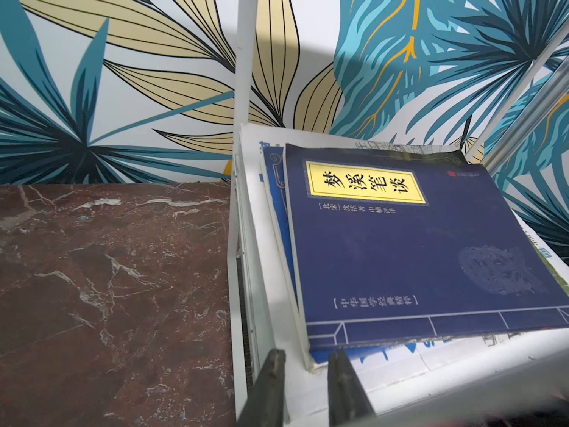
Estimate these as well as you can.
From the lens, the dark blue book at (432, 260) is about 155 millimeters away.
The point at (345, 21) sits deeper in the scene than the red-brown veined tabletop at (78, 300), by 51 millimeters.
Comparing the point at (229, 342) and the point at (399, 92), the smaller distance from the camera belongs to the point at (229, 342).
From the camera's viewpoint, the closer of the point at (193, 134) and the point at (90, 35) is the point at (90, 35).
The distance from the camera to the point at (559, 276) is 196 millimeters.
